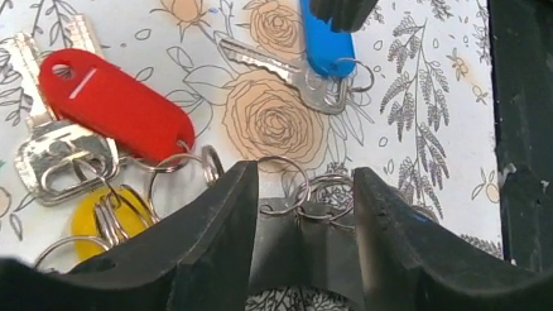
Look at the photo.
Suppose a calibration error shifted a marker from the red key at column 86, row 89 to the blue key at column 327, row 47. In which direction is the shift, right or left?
right

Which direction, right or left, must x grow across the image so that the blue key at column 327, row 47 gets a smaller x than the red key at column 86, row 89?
left

